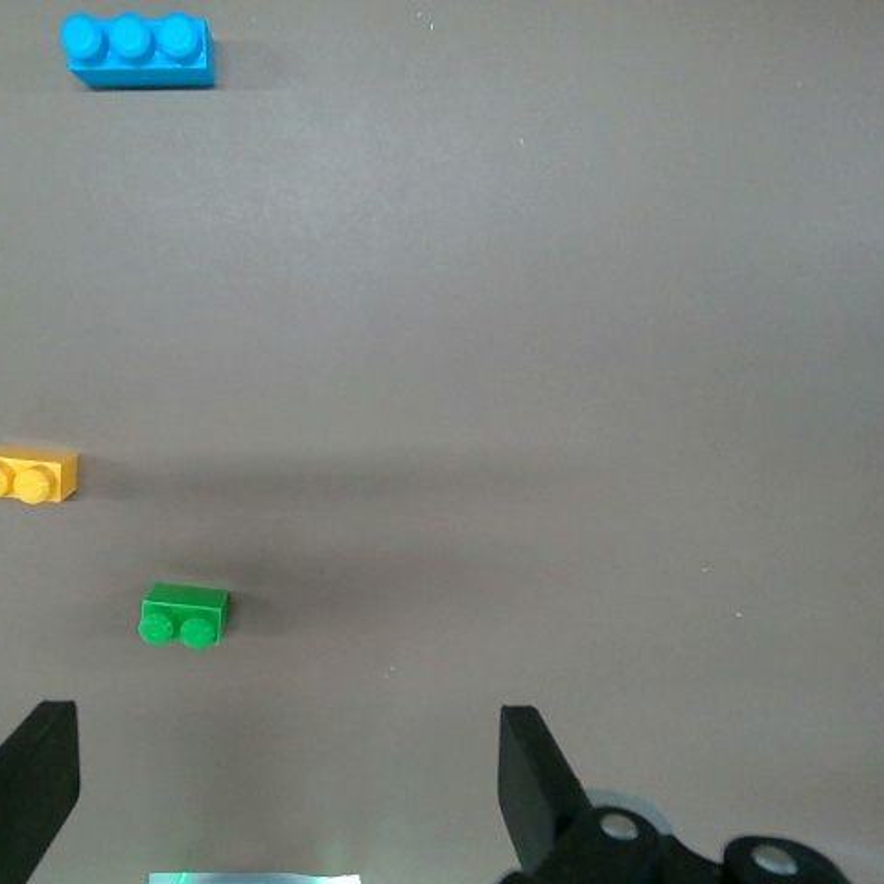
Query: Tell which is farther away: the blue three-stud brick at 139,48 or the green two-stud brick at 185,616. Return JSON.
Result: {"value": "green two-stud brick"}
Query: How wide must the gripper open to fit around the green two-stud brick at 185,616 (inches)? Return JSON.
Result: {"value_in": 1.9}
Query: longest dimension the green two-stud brick at 185,616
Measure in inches. Return JSON.
Result: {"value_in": 2.6}
Query: What depth would a depth sensor at the camera report for the yellow block at 28,476 (inches)? Return JSON.
Result: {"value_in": 20.8}
